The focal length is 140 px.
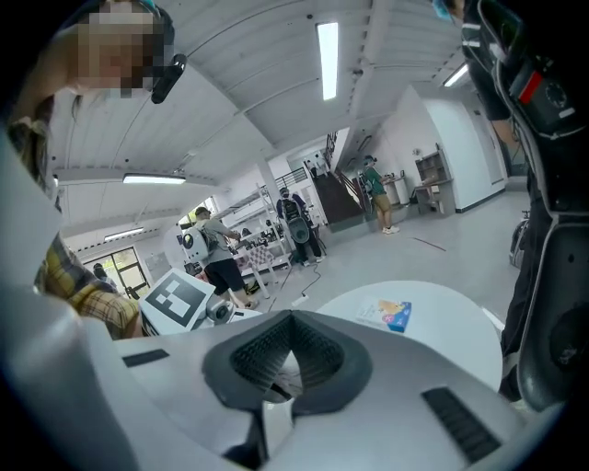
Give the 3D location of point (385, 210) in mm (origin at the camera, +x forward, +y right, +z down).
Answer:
(2569, 1870, -646)

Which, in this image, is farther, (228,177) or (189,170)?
(228,177)

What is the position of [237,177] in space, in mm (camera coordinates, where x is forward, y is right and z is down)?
(3340, -1510, -1697)

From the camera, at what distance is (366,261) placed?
6.310 feet

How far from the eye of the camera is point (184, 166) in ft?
7.010

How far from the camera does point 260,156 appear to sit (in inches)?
118.04

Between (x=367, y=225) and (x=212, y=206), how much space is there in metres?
4.780

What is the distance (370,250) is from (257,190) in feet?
8.159

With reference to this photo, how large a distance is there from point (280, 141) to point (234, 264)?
289.1 centimetres

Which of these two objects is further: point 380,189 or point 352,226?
point 352,226

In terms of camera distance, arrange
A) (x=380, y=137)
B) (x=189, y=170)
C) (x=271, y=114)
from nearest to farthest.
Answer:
(x=271, y=114), (x=189, y=170), (x=380, y=137)

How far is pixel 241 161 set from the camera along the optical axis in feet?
10.048

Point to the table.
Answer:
(442, 323)

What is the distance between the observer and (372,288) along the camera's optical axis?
432mm

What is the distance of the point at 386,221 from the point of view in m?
2.625

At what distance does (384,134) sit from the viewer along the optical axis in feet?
9.680

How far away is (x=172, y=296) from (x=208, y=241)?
164.9cm

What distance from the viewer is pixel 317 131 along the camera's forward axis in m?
2.655
